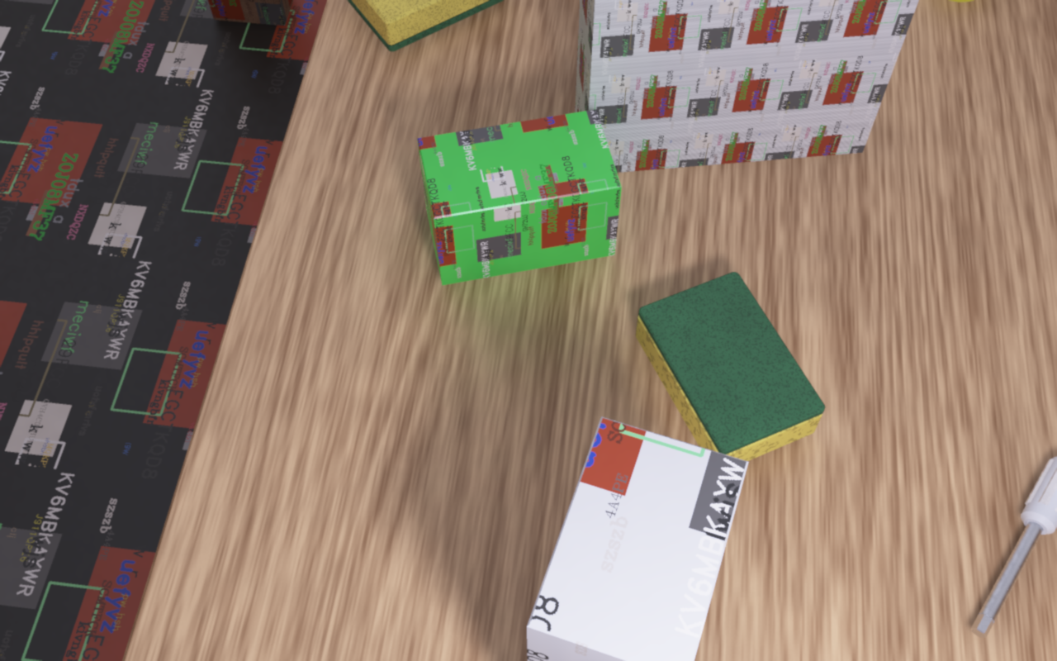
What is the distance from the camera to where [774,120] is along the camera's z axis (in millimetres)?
769

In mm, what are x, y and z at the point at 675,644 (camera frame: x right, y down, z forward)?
(57, 123, 451)

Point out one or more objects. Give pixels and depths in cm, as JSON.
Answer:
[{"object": "screwdriver", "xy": [1035, 525], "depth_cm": 64.7}, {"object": "box", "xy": [520, 196], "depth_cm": 69.8}]

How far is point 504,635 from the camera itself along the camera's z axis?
0.630 meters

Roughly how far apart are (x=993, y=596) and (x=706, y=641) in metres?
0.157

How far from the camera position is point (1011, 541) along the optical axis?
657 millimetres

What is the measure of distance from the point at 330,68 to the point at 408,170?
11.6 cm

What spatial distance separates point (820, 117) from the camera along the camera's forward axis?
2.531ft

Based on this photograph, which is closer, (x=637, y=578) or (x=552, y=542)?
(x=637, y=578)

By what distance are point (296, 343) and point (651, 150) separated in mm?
270

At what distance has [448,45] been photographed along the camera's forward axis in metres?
0.865

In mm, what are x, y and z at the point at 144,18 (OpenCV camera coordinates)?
(-678, -551, 2039)

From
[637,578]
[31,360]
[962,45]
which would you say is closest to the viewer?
[637,578]

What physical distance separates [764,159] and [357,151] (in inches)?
11.21

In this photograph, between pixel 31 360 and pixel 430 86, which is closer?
pixel 430 86

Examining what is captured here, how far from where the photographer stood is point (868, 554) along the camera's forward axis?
654 millimetres

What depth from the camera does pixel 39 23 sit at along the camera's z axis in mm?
2034

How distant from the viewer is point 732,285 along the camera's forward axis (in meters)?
0.712
